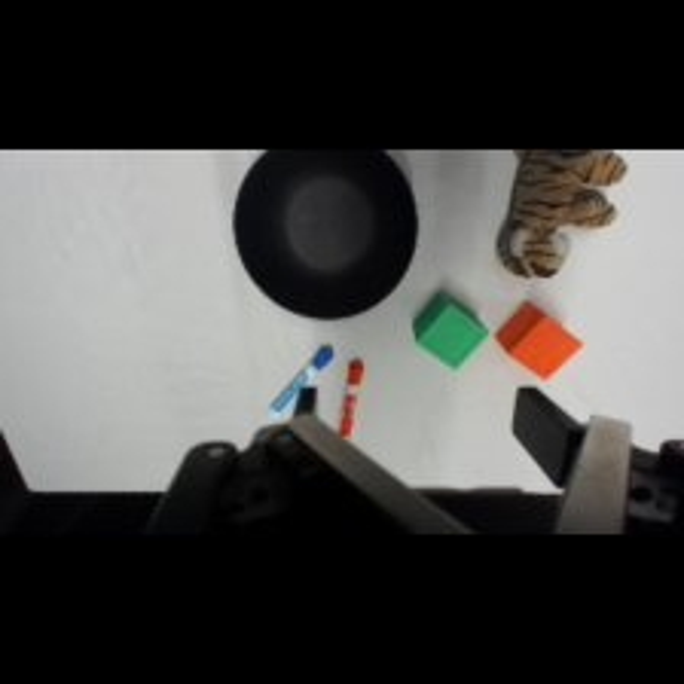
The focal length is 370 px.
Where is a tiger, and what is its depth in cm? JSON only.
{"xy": [557, 206], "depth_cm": 32.7}
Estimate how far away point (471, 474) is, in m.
0.53
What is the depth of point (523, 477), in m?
0.52
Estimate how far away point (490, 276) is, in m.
0.41
